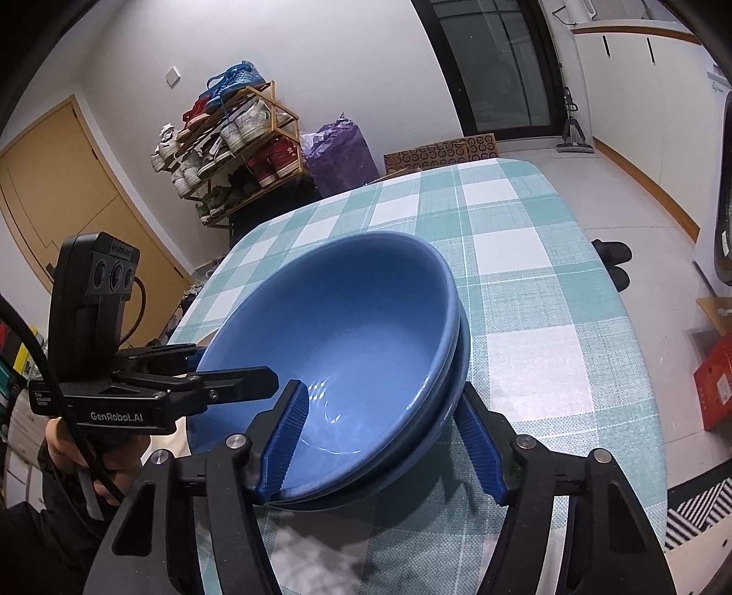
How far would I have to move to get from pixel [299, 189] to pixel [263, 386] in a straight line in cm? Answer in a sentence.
In the real scene, pixel [299, 189] and pixel [263, 386] are separated by 126.0 centimetres, point to point.

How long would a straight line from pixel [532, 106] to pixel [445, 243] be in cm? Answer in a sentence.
The distance of pixel [532, 106] from pixel [445, 243] is about 177.0 centimetres.

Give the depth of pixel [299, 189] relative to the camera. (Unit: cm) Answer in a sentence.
Pixel [299, 189] lies at roughly 119.2 centimetres from the camera.

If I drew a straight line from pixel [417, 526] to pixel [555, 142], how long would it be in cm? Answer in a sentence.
Pixel [417, 526] and pixel [555, 142] sit about 206.7 centimetres from each other.

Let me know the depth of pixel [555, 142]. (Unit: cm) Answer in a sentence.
The camera's distance to pixel [555, 142] comes out to 130.5 centimetres.

